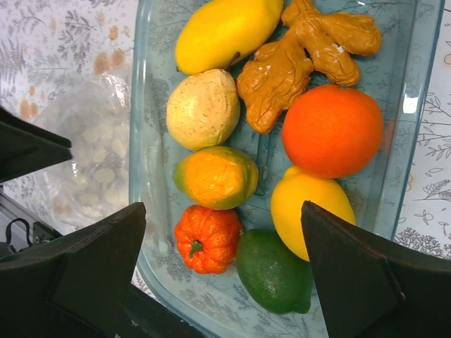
Prompt: If you cropped rows off the bottom of the photo one at a time, which of the pumpkin or the orange-green fruit at <218, 176> would disappear first?
A. the orange-green fruit
B. the pumpkin
Response: B

Prompt: If a gradient fades the image to black at its top edge, which of the pale yellow fruit at <202, 108> or the orange-green fruit at <218, 176> would be dimmed more?
A. the pale yellow fruit
B. the orange-green fruit
Response: A

Prompt: If you swept your eyes down from the top edge of the picture, which of the pale yellow fruit at <202, 108> or the pumpkin would you come to first?
A. the pale yellow fruit
B. the pumpkin
Response: A

